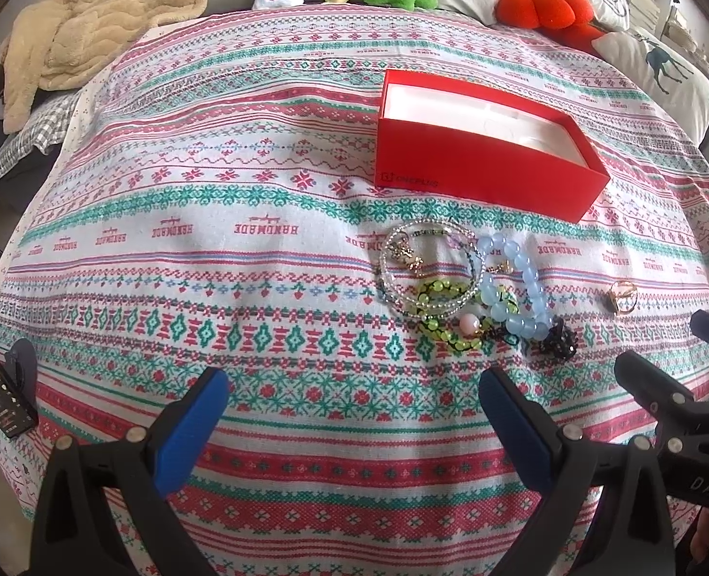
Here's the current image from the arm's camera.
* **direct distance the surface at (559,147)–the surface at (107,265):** 0.378 m
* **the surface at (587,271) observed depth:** 0.177 m
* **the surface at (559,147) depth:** 0.188 m
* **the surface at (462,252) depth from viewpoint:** 0.183 m
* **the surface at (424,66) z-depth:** 0.274 m
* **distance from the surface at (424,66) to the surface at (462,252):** 0.256 m
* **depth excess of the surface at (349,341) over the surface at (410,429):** 0.026 m
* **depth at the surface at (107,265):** 0.169 m
